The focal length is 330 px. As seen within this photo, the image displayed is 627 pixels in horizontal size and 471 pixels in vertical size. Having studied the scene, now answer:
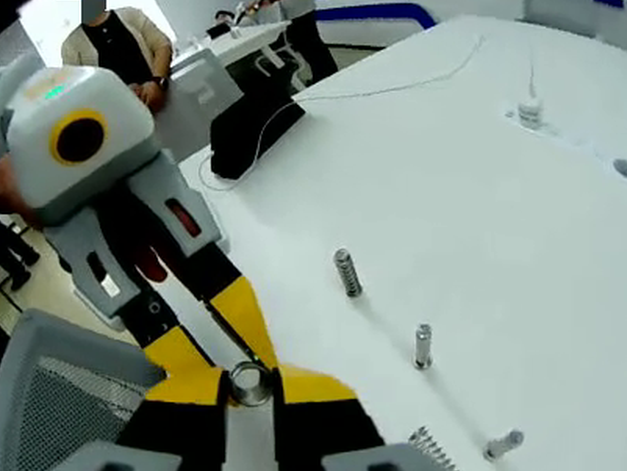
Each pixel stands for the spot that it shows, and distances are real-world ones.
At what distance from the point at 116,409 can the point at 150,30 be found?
4.524 ft

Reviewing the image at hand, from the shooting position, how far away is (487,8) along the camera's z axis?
5.461 feet

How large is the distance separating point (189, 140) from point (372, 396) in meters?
1.20

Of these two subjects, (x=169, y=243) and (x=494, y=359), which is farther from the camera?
(x=494, y=359)

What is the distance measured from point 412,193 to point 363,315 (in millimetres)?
171

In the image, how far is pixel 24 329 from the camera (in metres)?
0.21

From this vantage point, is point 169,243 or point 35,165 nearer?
point 35,165

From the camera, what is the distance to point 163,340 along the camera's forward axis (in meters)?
0.13

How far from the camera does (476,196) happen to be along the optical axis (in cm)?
35.4

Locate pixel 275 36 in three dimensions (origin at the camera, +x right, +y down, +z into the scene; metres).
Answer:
(-0.195, -1.270, 1.831)

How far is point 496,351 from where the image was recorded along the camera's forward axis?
23.4cm

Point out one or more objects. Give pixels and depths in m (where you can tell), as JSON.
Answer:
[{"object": "loose spring", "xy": [429, 451]}, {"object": "ribbed pin", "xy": [347, 273], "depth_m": 0.295}, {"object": "bare pin", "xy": [421, 348], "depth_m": 0.222}]

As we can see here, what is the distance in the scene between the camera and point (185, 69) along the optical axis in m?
1.12

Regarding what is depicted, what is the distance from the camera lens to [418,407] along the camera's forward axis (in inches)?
8.91

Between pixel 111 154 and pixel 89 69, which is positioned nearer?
pixel 89 69

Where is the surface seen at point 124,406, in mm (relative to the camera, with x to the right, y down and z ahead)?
(-185, 183, 268)

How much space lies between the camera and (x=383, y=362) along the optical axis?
26.4 cm

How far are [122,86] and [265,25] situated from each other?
2.44 meters
